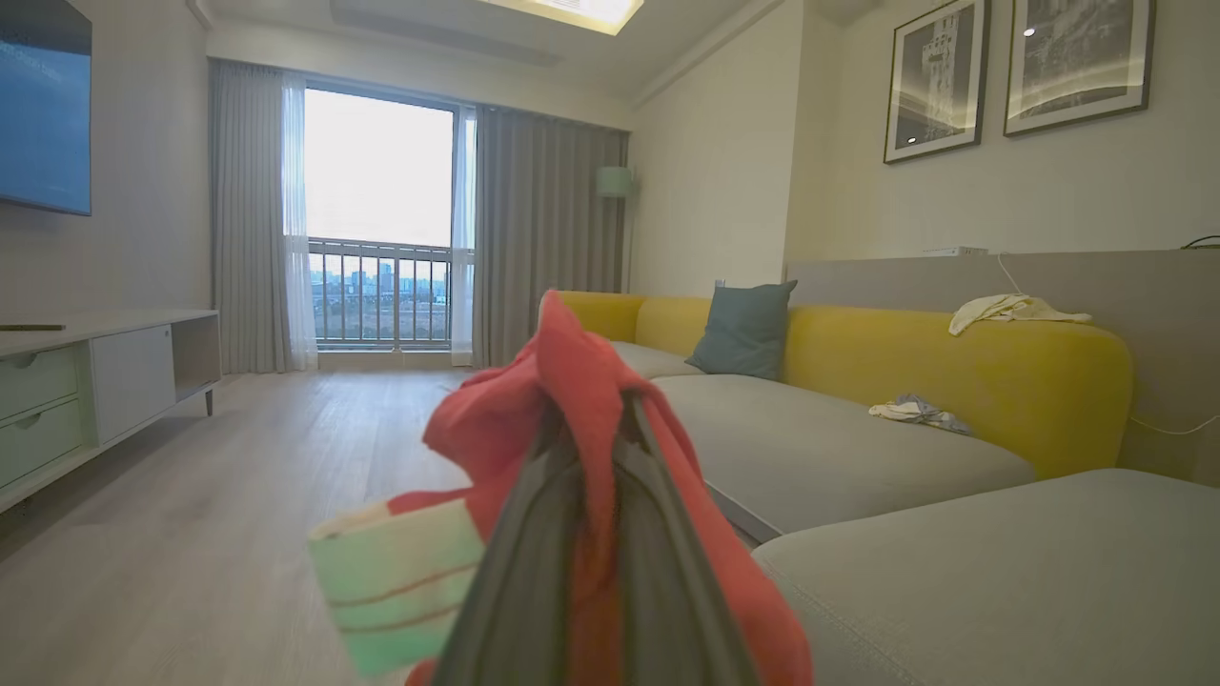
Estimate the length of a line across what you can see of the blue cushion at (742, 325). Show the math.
True size ~ 37.0 cm
Edge pixels: (708, 319), (787, 333)
Apparent size = sqrt((787 - 708)**2 + (333 - 319)**2) = 80 px
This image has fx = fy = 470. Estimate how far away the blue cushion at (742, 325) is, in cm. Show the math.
Distance from the camera = focal length * true size / apparent size = 470 * 37.0 / 80 = 217.4 cm
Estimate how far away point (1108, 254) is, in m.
1.213
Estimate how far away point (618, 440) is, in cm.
8.8
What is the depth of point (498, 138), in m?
3.597
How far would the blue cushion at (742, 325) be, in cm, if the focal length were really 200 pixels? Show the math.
Distance from the camera = focal length * true size / apparent size = 200 * 37.0 / 80 = 92.5 cm
